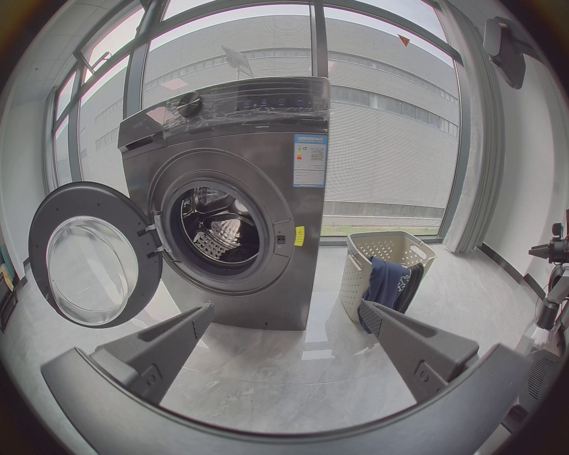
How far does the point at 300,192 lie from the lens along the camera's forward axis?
332mm

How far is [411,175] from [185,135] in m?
1.51

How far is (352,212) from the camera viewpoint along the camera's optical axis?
3.888 ft

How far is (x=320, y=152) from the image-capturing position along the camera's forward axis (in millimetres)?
294

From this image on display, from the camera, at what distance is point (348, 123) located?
0.90 metres

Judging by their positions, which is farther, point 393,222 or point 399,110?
point 393,222

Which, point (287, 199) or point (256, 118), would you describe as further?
point (287, 199)

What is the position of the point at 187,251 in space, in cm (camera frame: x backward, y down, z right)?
(-46.9, 8.2, -33.2)

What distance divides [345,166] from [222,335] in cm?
125.3

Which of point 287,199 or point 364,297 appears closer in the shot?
point 287,199

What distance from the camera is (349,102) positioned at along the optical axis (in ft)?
2.71

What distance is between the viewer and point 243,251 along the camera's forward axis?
0.59 meters

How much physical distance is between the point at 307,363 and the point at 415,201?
1.49 m

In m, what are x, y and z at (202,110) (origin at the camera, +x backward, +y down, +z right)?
(-0.253, -0.248, -0.173)

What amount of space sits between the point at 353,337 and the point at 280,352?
317 millimetres

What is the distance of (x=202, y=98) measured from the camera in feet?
0.80

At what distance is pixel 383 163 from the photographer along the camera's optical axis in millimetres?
1006
